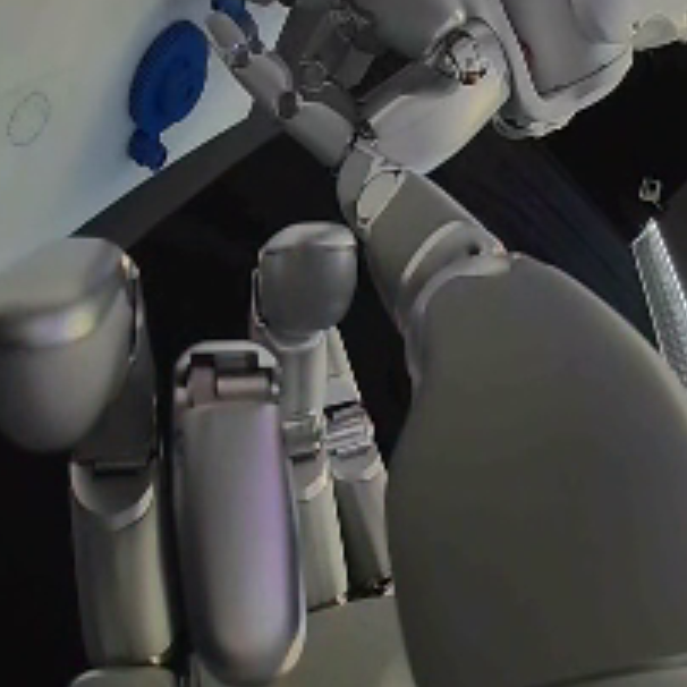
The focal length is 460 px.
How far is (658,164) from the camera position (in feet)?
7.441

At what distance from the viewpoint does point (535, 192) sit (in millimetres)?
2011

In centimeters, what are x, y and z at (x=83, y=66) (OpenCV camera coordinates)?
(-13.8, -11.0, 20.3)

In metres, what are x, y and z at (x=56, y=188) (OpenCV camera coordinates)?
(-0.171, -0.070, 0.241)

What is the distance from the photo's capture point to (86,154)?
0.819 ft

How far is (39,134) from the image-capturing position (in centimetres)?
20.2

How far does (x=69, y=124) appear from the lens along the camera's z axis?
220mm

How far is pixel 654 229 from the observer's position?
232.0 centimetres

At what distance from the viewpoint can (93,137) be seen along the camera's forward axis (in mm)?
247

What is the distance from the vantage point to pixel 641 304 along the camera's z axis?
2135 millimetres

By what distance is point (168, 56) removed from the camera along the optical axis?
248 millimetres
